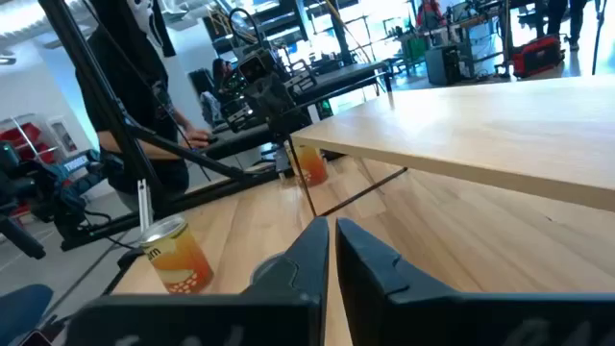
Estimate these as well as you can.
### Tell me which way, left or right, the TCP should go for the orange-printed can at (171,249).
left

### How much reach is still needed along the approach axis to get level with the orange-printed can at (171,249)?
248 mm

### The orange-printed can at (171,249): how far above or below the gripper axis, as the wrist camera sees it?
176 mm down

